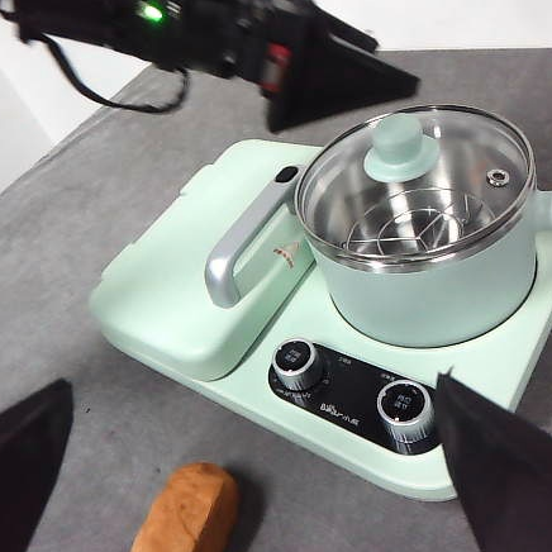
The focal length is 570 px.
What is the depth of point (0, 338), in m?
0.670
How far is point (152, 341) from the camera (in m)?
0.456
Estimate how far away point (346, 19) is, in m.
0.838
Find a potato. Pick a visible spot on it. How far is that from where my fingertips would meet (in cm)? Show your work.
Where the fingertips would meet: at (257, 396), depth ≈ 12.3 cm
Potato: at (188, 515), depth ≈ 38.3 cm
Ahead = object depth - fingertip depth = 38.3 - 12.3 = 26.0 cm
Right of the fingertips ≈ -4.5 cm
Down from the fingertips ≈ 14.2 cm
Straight-line distance = √(ahead² + right² + down²) = √(26.0² + (-4.5)² + 14.2²) = 30.0 cm
